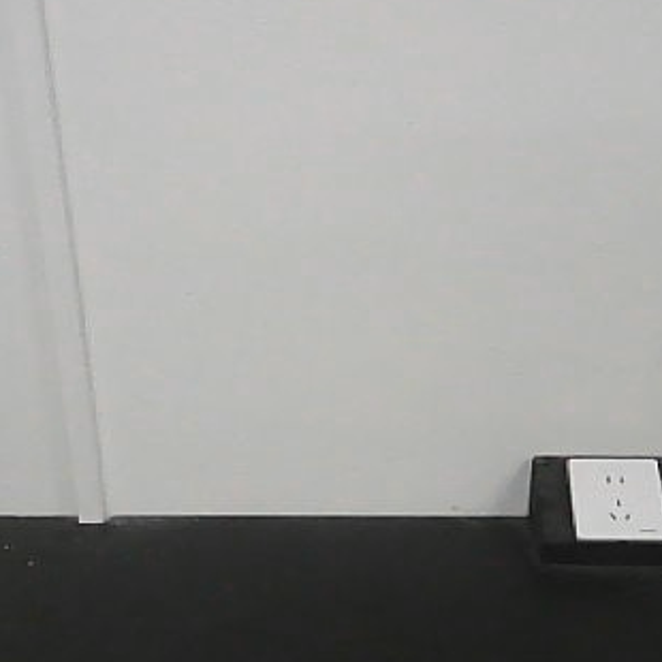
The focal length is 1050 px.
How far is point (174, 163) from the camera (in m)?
0.909
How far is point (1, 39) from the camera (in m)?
0.873
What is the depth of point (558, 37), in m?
0.867
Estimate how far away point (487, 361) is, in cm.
98.4
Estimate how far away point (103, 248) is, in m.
0.939
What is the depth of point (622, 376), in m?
0.986
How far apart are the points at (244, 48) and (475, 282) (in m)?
0.281
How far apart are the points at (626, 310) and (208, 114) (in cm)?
41.0
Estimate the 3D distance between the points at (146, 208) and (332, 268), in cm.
17.1
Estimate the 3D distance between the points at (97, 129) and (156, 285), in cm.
14.2
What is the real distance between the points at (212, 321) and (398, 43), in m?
0.292
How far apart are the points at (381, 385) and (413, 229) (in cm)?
15.2
